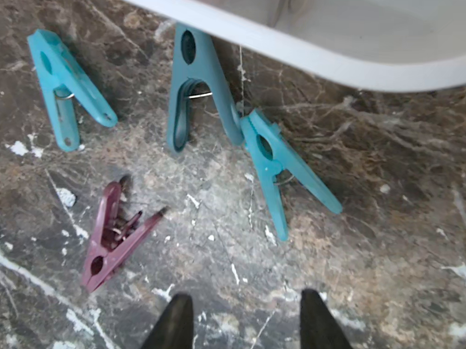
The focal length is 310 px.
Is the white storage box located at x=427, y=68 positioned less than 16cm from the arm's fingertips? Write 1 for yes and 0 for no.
1
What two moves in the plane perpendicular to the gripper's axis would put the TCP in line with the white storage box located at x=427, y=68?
right by 4.0cm, up by 6.9cm
